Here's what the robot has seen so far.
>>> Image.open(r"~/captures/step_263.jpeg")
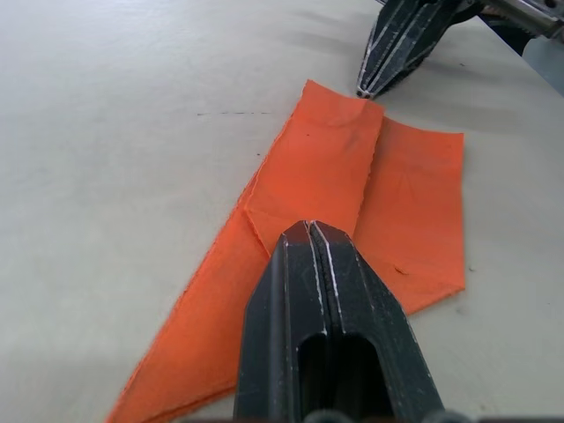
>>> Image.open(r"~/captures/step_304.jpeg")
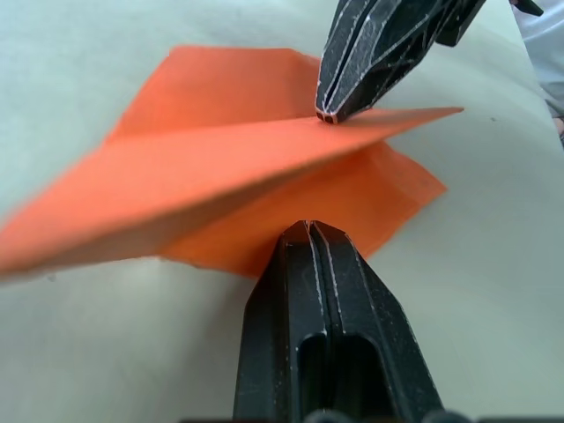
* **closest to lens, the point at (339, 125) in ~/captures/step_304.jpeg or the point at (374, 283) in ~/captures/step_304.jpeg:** The point at (374, 283) in ~/captures/step_304.jpeg.
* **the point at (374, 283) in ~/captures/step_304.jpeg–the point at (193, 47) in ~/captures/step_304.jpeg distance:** 12 cm.
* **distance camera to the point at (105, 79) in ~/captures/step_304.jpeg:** 11 cm.
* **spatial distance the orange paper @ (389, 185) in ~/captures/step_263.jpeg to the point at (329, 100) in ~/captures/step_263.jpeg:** 5 cm.
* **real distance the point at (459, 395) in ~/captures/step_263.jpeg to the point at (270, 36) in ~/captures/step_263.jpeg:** 19 cm.
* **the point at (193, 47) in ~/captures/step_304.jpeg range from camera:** 14 cm.
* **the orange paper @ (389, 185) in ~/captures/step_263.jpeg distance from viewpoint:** 12 cm.
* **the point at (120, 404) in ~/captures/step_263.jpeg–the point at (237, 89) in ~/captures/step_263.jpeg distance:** 13 cm.
